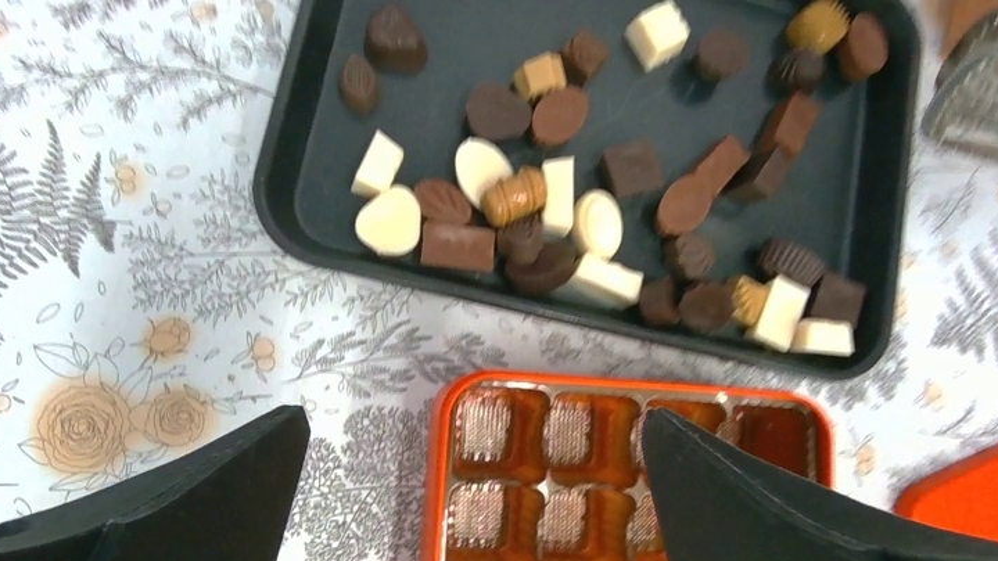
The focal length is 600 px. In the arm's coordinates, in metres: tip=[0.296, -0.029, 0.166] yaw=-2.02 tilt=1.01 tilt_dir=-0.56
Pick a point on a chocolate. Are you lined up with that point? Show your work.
Chocolate: pixel (392, 45)
Spot straight below the gripper: (438, 414)
Offset right in the picture ≈ -0.022 m
Offset up in the picture ≈ 0.186 m
Picture right, in the arm's axes = (cos(yaw), sin(yaw)) = (cos(-2.02), sin(-2.02)) = (-0.434, -0.901)
Picture up, in the arm's axes = (-sin(yaw), cos(yaw)) = (0.901, -0.434)
Move = offset right × picture right + offset up × picture up = -0.022 × (-0.434, -0.901) + 0.186 × (0.901, -0.434) = (0.177, -0.061) m
New position = tip + move = (0.296, -0.029) + (0.177, -0.061) = (0.473, -0.090) m
Distance to move = √(0.177² + (-0.061)²) = 0.187 m
Lined up (within 0.02 m)? 0.187 ≥ 0.02, so no
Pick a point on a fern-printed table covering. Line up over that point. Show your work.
Fern-printed table covering: pixel (115, 324)
Spot straight below the gripper: (438, 414)
Offset right in the picture ≈ -0.151 m
Offset up in the picture ≈ 0.042 m
Picture right, in the arm's axes = (cos(yaw), sin(yaw)) = (cos(-2.02), sin(-2.02)) = (-0.434, -0.901)
Picture up, in the arm's axes = (-sin(yaw), cos(yaw)) = (0.901, -0.434)
Move = offset right × picture right + offset up × picture up = -0.151 × (-0.434, -0.901) + 0.042 × (0.901, -0.434) = (0.103, 0.118) m
New position = tip + move = (0.296, -0.029) + (0.103, 0.118) = (0.399, 0.089) m
Distance to move = √(0.103² + 0.118²) = 0.157 m
Lined up to begin with (within 0.02 m)? 0.157 ≥ 0.02, so no
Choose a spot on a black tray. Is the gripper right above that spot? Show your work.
Black tray: pixel (837, 204)
Spot straight below the gripper: (438, 414)
Offset right in the picture ≈ 0.241 m
Offset up in the picture ≈ 0.123 m
Picture right, in the arm's axes = (cos(yaw), sin(yaw)) = (cos(-2.02), sin(-2.02)) = (-0.434, -0.901)
Picture up, in the arm's axes = (-sin(yaw), cos(yaw)) = (0.901, -0.434)
Move = offset right × picture right + offset up × picture up = 0.241 × (-0.434, -0.901) + 0.123 × (0.901, -0.434) = (0.006, -0.271) m
New position = tip + move = (0.296, -0.029) + (0.006, -0.271) = (0.302, -0.300) m
Distance to move = √(0.006² + (-0.271)²) = 0.271 m
Lined up (within 0.02 m)? 0.271 ≥ 0.02, so no
